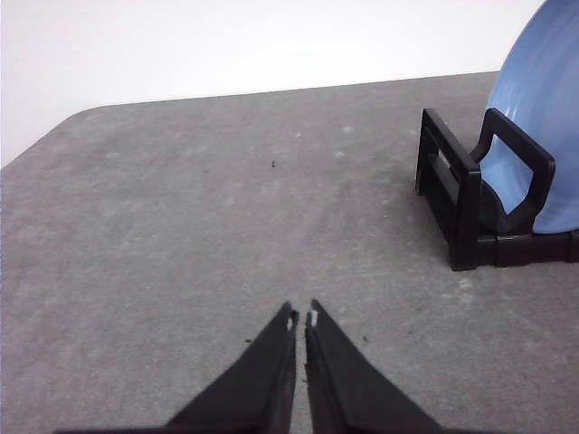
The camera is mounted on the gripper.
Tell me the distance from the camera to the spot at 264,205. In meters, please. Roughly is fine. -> The camera sees the spot at 264,205 at a depth of 0.39 m.
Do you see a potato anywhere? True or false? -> False.
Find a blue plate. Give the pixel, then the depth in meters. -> 543,109, 0.35 m
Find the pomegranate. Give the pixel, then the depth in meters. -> The camera can't see the pomegranate from here.
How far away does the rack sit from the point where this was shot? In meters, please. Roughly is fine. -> The rack appears at a camera distance of 0.27 m.
